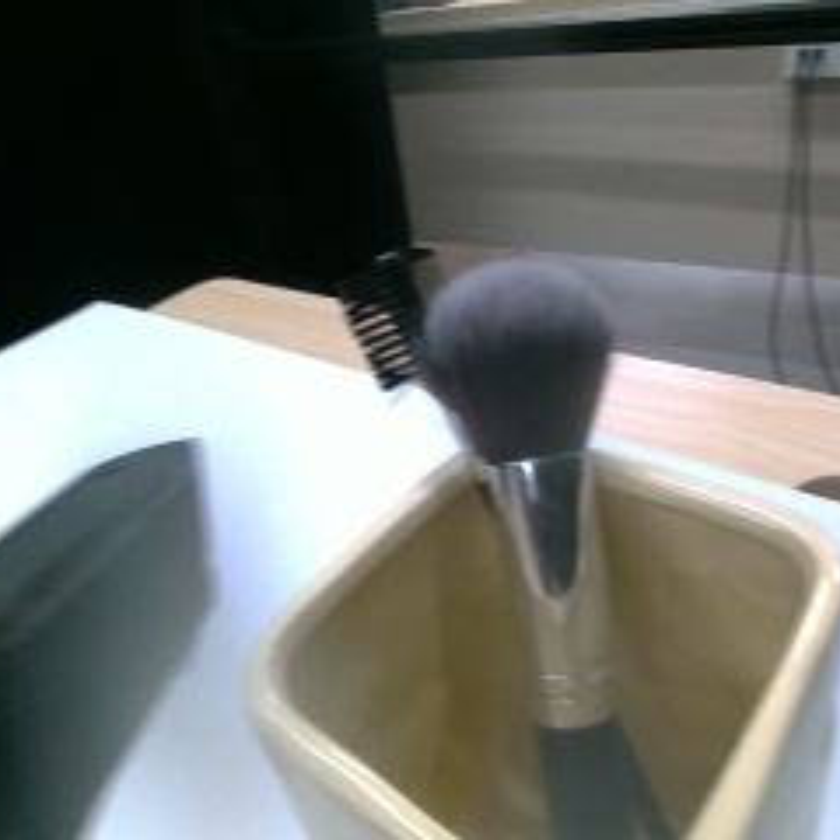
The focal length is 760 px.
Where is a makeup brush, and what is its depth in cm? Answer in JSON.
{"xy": [516, 358], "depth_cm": 13.4}
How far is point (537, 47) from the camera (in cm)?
101.2
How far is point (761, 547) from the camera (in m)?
0.137
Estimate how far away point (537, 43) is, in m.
1.009
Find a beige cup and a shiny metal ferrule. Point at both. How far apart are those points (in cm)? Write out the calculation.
Beige cup: at (386, 673), depth ≈ 15.4 cm
Shiny metal ferrule: at (540, 491), depth ≈ 14.0 cm
Offset in the image plane ≈ 4.9 cm
Depth offset = 15.4 - 14.0 = 1.4 cm
Straight-line distance = √(offset in the image plane² + depth offset²) = √(4.9² + 1.4²) = 5.1 cm
